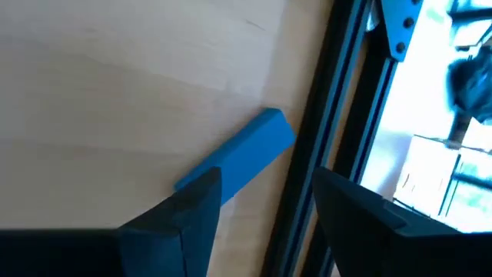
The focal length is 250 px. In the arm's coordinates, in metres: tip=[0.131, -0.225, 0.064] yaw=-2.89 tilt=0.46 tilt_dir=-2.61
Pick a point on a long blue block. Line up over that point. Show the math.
Long blue block: at (251, 149)
Spot straight below the gripper: (213, 140)
Gap right in the picture: about 0.026 m
Gap up in the picture: about -0.007 m
Picture right, in the arm's axes = (cos(yaw), sin(yaw)) = (cos(-2.89), sin(-2.89)) = (-0.969, -0.249)
Picture up, in the arm's axes = (-sin(yaw), cos(yaw)) = (0.249, -0.969)
Move = gap right * picture right + gap up * picture up = 0.026 * (-0.969, -0.249) + (-0.007) * (0.249, -0.969) = (-0.027, 0.000) m
Target = tip + move = (0.131, -0.225) + (-0.027, 0.000) = (0.104, -0.225) m
Length of the move = sqrt((-0.027)^2 + 0.000^2) = 0.027 m
Lined up already (within 0.02 m)? 0.027 >= 0.02, so no
